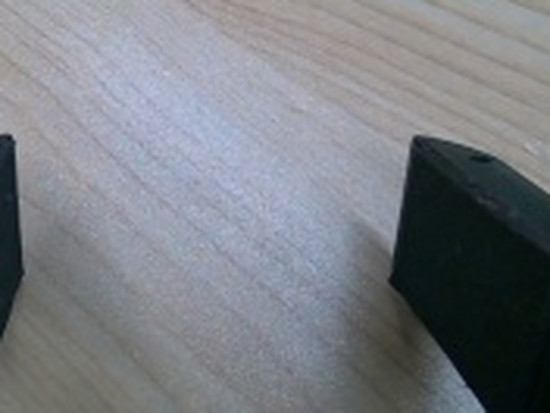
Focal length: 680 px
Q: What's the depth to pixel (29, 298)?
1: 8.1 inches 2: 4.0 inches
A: 2
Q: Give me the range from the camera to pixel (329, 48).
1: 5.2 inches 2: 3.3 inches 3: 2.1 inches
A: 1
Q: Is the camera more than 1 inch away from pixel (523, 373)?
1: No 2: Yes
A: 2
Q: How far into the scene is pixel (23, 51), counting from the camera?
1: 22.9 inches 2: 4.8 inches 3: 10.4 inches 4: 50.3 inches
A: 2
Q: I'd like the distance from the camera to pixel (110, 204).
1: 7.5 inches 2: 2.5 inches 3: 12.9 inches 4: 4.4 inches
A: 4
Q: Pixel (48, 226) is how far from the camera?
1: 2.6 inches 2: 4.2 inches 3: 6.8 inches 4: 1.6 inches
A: 2
